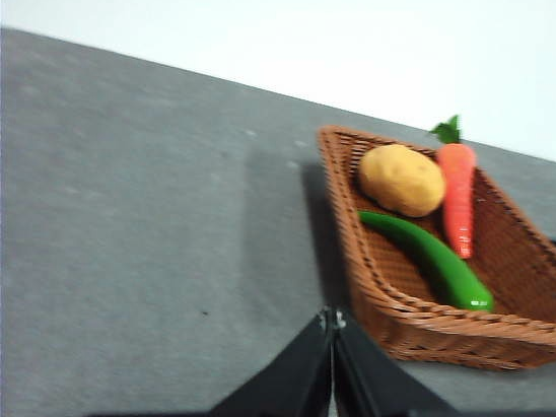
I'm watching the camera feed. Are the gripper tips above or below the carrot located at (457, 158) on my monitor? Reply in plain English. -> In the photo, the gripper tips are below the carrot located at (457, 158).
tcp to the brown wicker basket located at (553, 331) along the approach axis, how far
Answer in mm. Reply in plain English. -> Depth-wise, along the approach, the brown wicker basket located at (553, 331) lies in front of the fingers by 129 millimetres.
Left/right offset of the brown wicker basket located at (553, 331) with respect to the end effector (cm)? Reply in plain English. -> I need to move sideways to line up with the brown wicker basket located at (553, 331), and the move is 13.5 centimetres right.
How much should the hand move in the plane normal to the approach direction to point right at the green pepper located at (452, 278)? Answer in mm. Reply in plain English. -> In the end effector's frame, pointing the fingers straight at the green pepper located at (452, 278) calls for a shift of 89 millimetres right and 82 millimetres down.
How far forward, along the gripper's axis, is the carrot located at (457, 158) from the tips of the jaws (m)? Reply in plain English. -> Along the gripper's pointing direction, the carrot located at (457, 158) lies ahead of the fingertips by 0.361 metres.
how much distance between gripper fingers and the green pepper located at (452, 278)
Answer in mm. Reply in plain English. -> Right now, the green pepper located at (452, 278) is 230 millimetres from the gripper tips.
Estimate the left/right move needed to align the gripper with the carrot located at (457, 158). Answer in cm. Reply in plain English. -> Relative to the jaws, the side-to-side position of the carrot located at (457, 158) is 13.0 centimetres right.
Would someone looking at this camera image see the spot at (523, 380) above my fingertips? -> No.
